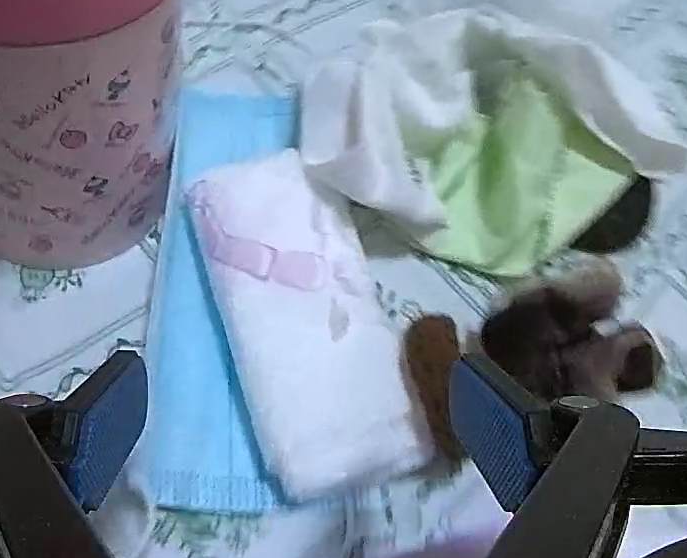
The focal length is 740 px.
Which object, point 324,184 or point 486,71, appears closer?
point 324,184

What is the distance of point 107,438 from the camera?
10.8 cm

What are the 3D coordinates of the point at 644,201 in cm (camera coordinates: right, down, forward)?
(13.3, -3.1, 31.0)

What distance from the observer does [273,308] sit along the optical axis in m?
0.233

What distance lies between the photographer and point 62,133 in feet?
0.642

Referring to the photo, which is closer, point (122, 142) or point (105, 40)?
point (105, 40)

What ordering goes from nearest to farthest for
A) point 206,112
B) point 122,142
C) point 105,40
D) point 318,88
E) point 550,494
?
point 550,494
point 105,40
point 122,142
point 318,88
point 206,112

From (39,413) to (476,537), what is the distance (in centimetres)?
17.6

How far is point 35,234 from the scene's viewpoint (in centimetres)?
23.2

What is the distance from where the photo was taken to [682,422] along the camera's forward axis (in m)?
0.275

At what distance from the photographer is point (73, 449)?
0.309 feet

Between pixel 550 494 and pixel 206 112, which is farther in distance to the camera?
pixel 206 112

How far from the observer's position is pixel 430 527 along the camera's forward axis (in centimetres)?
23.3

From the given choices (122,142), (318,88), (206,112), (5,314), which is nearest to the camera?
(122,142)

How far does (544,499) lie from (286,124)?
9.73 inches

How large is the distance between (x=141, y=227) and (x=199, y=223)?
0.082 ft

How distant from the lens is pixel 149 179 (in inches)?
9.51

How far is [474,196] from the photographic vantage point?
289mm

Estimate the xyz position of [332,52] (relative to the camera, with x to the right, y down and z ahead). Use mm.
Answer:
(-4, -102, 329)

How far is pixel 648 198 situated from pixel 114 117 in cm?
22.8

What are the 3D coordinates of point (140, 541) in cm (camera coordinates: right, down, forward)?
(-5.9, 7.9, 20.9)

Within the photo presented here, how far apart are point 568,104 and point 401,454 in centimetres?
14.8

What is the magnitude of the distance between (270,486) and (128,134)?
11.5cm
